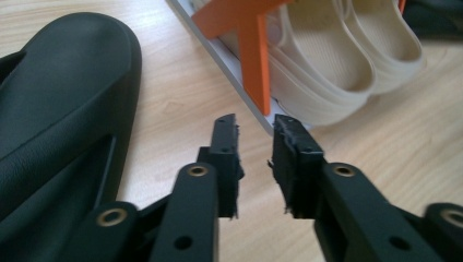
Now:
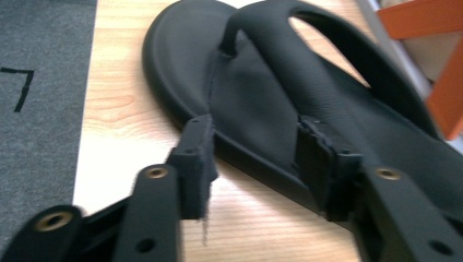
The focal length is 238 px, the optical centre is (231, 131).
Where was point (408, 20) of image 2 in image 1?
[209, 21]
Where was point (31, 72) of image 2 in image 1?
out of view
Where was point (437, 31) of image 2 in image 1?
[226, 29]
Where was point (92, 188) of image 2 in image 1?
out of view
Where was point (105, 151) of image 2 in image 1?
out of view
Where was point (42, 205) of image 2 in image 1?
out of view
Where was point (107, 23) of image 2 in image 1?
out of view
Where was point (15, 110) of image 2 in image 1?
out of view
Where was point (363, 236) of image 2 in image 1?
on the gripper
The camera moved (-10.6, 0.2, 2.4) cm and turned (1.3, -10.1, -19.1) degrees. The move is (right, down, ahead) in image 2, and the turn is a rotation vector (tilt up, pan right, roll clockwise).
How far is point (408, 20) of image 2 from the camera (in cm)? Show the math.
Match in image 1: (209, 21)
Lens distortion: small
Corrected for the turn = (209, 21) rotated by (-1.3, 10.1, 19.1) degrees = (287, 32)
Disparity in x = 287 - 408 = -121 px
Pixels from centre = 287 - 231 = 56 px
Depth = (focal length × move right - pixels from centre × move ahead) / disparity = (238 × (-10.6) - 56 × 2.4) / (-121) = (-2522.8 - 134.4) / (-121) = -2657.2 / (-121) = 22.0 cm
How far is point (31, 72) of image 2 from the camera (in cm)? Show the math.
Match in image 1: out of view, so can't triangulate
Depth ≈ 82.4 cm
